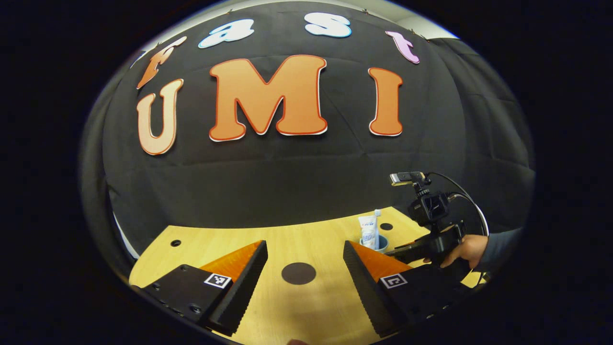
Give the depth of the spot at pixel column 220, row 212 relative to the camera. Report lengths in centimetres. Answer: About 55.0 cm
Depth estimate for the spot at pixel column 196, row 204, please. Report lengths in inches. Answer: About 20.3 in
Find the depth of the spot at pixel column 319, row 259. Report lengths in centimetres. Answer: About 43.0 cm
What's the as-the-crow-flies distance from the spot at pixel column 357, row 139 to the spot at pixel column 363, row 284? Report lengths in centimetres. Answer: About 53.5 cm
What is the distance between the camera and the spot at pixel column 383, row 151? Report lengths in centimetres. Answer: About 57.5 cm
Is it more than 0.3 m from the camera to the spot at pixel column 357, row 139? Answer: Yes
